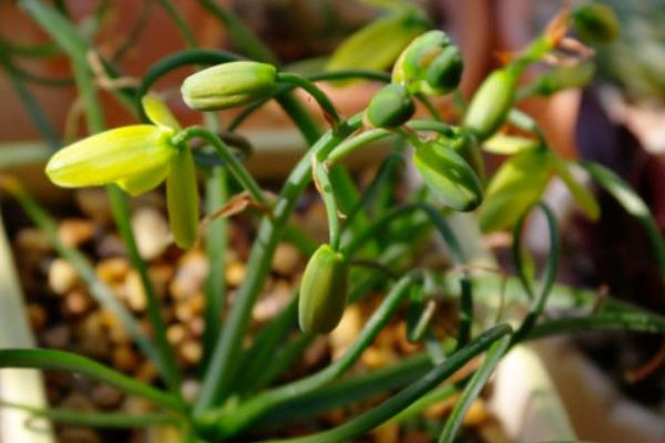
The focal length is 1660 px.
The cluster of buds seen at (x=416, y=79) has a depth from the camera of 0.242 m.
Measured from the camera, the yellow flower seen at (x=137, y=166) is 0.245 m away.
Looking through the camera, the point at (x=188, y=256) is about 0.366 m away.
In camera coordinates, the point at (x=500, y=288) has a depth of 0.317 m.
